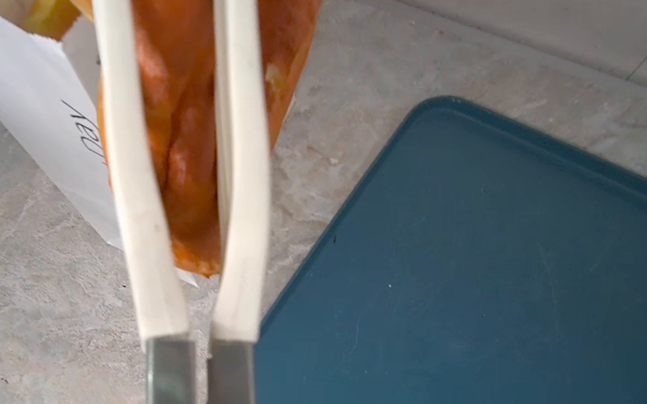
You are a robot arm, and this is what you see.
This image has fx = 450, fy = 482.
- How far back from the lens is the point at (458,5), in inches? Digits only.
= 22
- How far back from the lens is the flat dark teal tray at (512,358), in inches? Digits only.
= 15
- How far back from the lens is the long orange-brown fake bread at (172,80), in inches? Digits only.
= 3
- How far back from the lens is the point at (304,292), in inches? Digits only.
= 16
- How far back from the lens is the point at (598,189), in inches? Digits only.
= 18
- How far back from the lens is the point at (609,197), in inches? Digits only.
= 18
